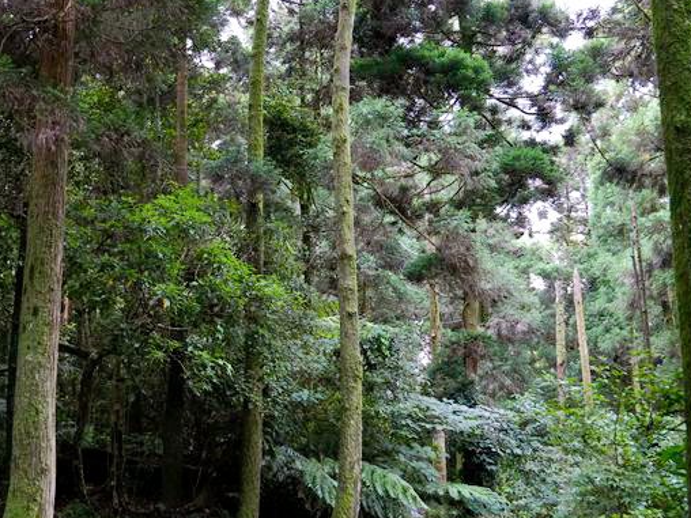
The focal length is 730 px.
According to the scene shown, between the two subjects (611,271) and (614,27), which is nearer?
(614,27)

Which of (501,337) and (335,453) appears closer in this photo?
(335,453)

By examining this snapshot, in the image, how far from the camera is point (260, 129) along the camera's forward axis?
10117 millimetres

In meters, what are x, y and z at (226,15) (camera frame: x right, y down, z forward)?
(-1.95, -3.94, 11.71)

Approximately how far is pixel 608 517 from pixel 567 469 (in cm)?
60

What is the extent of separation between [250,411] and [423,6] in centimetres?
924

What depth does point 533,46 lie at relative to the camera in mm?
15904

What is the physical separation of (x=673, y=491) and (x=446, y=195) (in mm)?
10618

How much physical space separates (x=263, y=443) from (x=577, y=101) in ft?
30.2

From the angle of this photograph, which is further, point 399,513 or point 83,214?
point 399,513

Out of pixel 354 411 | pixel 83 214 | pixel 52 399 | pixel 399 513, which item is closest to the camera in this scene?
pixel 52 399

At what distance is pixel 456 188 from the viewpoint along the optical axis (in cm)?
1543

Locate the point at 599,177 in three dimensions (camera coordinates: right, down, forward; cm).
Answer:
(558, -183, 1793)

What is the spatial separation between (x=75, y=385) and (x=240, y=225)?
3834mm

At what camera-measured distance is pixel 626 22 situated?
14331mm

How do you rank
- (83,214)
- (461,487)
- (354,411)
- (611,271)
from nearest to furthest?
(83,214)
(354,411)
(461,487)
(611,271)

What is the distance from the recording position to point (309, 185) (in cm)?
1220

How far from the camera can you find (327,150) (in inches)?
449

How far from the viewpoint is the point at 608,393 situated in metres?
6.97

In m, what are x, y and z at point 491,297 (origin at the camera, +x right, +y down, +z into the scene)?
(2.97, 0.82, 16.20)

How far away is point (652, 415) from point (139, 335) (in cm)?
517

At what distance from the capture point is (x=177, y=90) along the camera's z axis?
10236 millimetres

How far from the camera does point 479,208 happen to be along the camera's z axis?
48.9 ft
